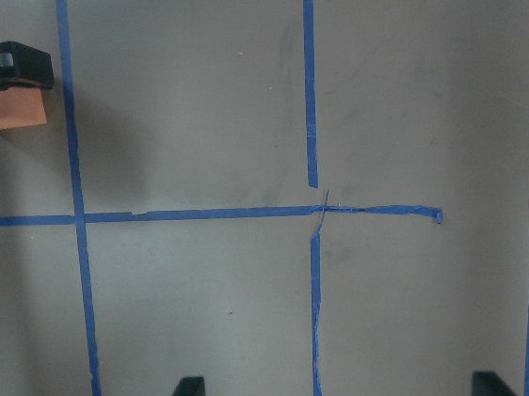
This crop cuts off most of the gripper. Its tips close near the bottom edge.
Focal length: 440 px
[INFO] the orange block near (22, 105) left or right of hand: Left.
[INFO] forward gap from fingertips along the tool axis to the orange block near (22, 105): 278 mm.
